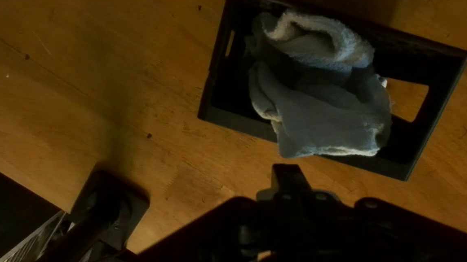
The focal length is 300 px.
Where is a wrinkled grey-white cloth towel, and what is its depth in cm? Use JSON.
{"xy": [311, 51], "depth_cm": 17.8}
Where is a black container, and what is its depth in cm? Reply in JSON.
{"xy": [415, 59], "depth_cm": 19.5}
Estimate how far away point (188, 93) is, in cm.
31.5
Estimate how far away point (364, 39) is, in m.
0.183
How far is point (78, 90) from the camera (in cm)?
32.8
